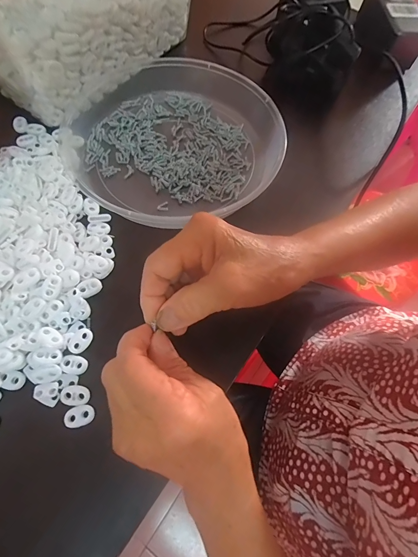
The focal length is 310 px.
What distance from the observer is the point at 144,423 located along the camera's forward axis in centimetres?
16.8

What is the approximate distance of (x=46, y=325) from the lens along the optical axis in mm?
265

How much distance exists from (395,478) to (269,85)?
0.441 meters

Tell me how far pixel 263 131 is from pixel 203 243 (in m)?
0.242

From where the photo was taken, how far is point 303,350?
0.445 m

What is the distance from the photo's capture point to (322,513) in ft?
0.885

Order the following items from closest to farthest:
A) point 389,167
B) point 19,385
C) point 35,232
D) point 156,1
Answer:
point 19,385 < point 35,232 < point 156,1 < point 389,167

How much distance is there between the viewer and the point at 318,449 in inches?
11.49

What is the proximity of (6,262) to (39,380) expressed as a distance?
0.349 ft

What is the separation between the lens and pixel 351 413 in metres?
0.280

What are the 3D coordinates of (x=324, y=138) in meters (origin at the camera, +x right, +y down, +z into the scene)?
(0.146, -0.177, 0.390)

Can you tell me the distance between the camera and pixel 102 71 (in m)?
0.365

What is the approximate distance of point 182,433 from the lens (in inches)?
6.39

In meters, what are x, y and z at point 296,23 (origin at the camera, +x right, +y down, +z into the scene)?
(0.110, -0.322, 0.389)

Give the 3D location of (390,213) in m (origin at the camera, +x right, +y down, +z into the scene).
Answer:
(0.147, -0.052, 0.249)

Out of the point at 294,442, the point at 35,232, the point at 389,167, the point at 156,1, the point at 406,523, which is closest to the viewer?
the point at 406,523

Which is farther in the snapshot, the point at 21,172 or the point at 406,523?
the point at 21,172

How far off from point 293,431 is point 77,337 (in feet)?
0.787

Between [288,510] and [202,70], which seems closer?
[288,510]

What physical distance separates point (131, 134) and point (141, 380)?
0.306 meters

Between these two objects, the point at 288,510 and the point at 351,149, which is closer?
the point at 288,510

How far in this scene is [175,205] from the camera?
1.091 feet

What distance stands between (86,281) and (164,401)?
160 mm
